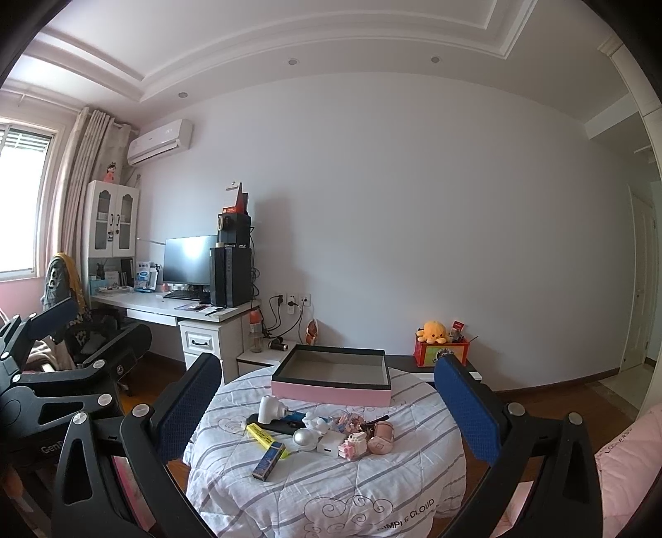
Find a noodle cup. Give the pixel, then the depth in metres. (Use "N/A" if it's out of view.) N/A
the depth at the white desk? (Use "N/A" if it's out of view.) 1.34m
The surface at [143, 386] to the surface at [516, 189], how far? 3.27m
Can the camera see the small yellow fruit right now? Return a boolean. false
Say the depth of the yellow plush. (Use "N/A" if it's out of view.) 1.42m
Distance of the surface at [109, 227] from the lens? 1.66m
